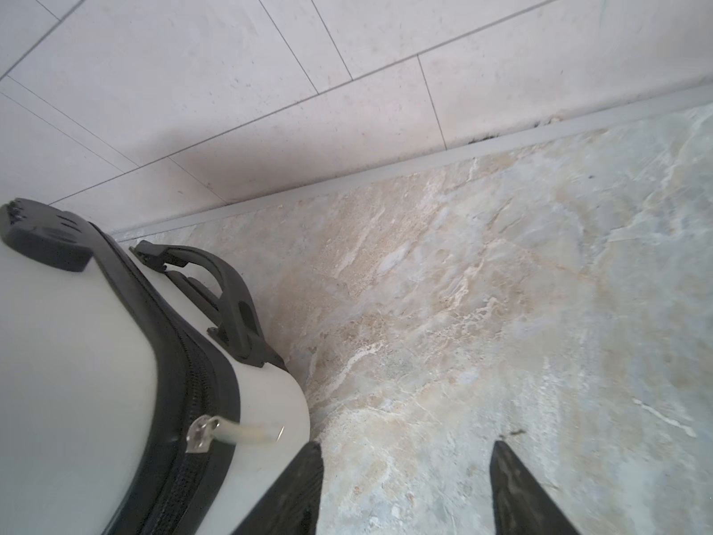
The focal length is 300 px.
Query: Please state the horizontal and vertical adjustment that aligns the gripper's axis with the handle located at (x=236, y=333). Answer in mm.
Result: 101 mm to the left, then 23 mm down
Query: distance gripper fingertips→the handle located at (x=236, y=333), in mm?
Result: 144 mm
